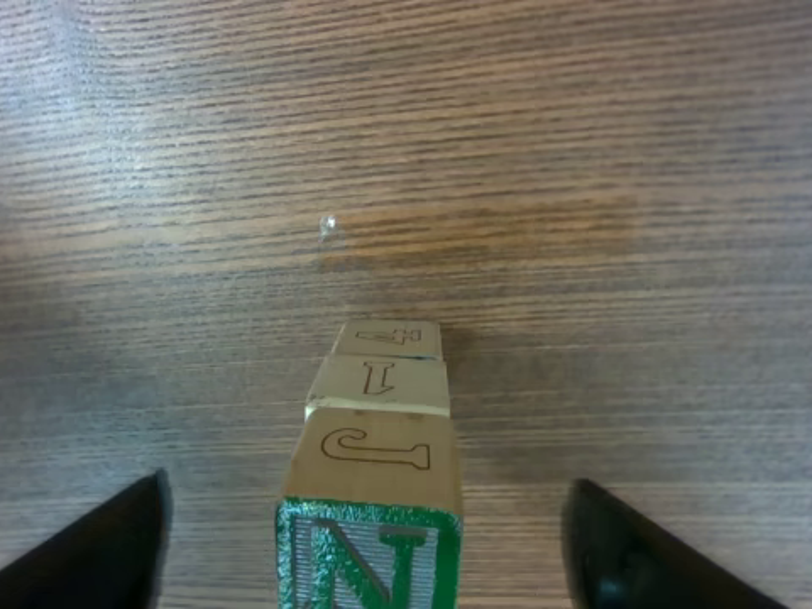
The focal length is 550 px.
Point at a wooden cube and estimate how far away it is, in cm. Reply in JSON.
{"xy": [369, 508], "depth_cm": 8.5}
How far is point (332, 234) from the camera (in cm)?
16.6
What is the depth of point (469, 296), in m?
0.167
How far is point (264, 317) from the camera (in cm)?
17.5
